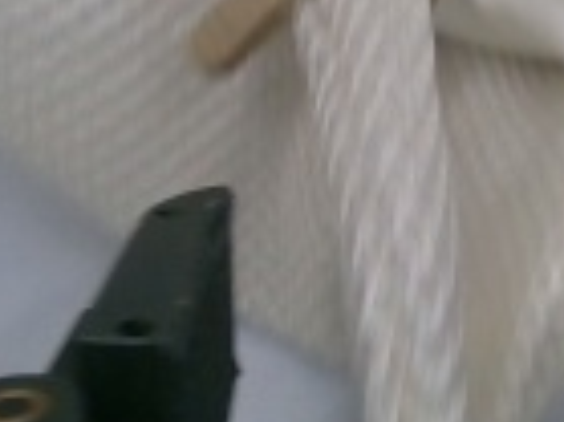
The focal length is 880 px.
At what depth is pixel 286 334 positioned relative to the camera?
13.8 cm

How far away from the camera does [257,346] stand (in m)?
0.138

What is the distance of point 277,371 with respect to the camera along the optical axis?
0.139m

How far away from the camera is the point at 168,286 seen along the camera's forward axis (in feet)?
0.266

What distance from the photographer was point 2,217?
6.45 inches
